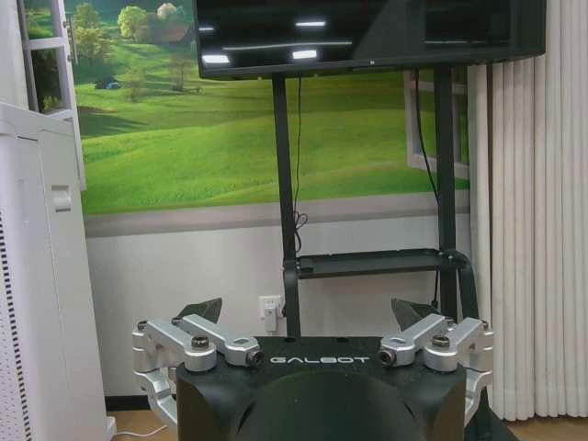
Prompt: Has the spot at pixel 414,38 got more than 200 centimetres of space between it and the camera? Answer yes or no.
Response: No.

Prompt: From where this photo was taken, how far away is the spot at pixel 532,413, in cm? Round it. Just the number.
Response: 116

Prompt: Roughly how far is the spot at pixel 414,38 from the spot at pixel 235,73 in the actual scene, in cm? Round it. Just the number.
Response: 51

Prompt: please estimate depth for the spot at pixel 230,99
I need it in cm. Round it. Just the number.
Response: 126

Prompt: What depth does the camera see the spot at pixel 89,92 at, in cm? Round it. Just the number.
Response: 128

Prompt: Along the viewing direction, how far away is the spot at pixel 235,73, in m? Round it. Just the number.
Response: 1.00

